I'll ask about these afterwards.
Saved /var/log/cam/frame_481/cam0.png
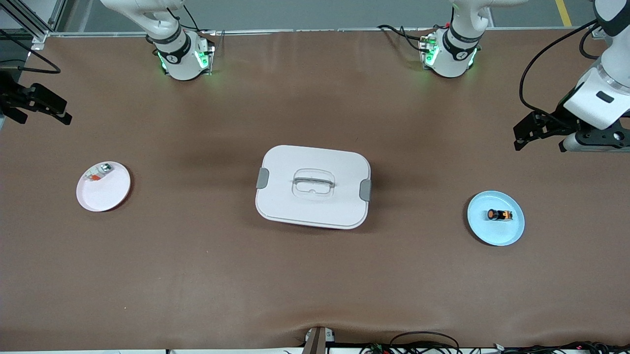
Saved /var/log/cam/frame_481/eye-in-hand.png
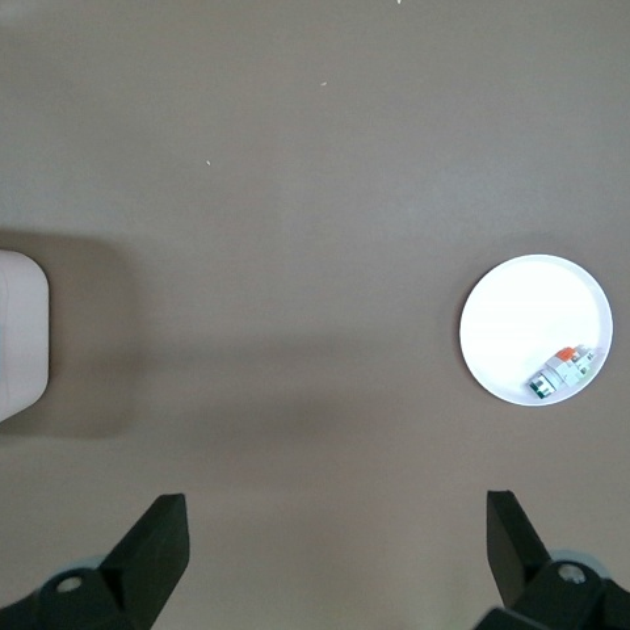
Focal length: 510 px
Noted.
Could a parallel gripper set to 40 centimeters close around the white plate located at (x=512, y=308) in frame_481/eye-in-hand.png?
yep

